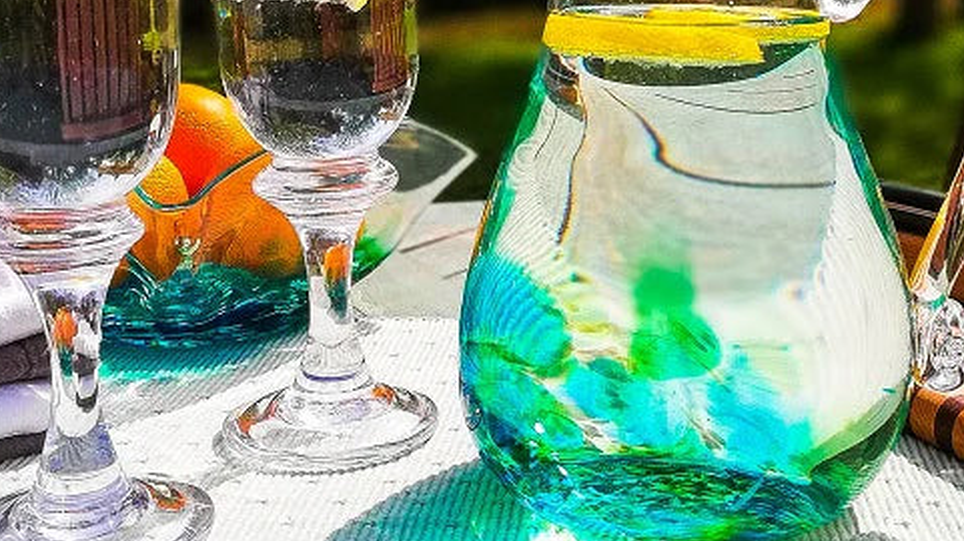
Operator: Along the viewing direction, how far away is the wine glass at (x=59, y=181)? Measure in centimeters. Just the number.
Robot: 60.7
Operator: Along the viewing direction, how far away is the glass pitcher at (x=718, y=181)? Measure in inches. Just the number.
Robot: 23.2
